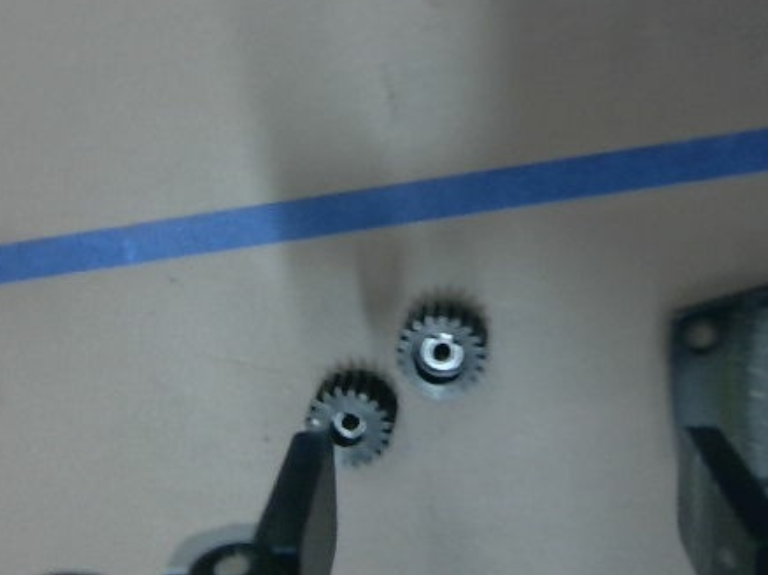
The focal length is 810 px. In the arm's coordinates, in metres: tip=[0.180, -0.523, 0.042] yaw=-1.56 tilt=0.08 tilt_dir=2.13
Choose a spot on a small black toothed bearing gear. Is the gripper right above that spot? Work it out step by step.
Small black toothed bearing gear: pixel (442, 342)
Going straight down, the gripper lands at: (504, 380)
Error right in the picture: about -0.015 m
Error up in the picture: about 0.011 m
Picture right, in the arm's axes = (cos(yaw), sin(yaw)) = (cos(-1.56), sin(-1.56)) = (0.011, -1.000)
Picture up, in the arm's axes = (-sin(yaw), cos(yaw)) = (1.000, 0.011)
Move = error right * picture right + error up * picture up = -0.015 * (0.011, -1.000) + 0.011 * (1.000, 0.011) = (0.011, 0.015) m
Target = tip + move = (0.180, -0.523) + (0.011, 0.015) = (0.191, -0.508) m
Length of the move = sqrt(0.011^2 + 0.015^2) = 0.019 m
Lined up (within 0.02 m)? 0.019 < 0.02, so yes
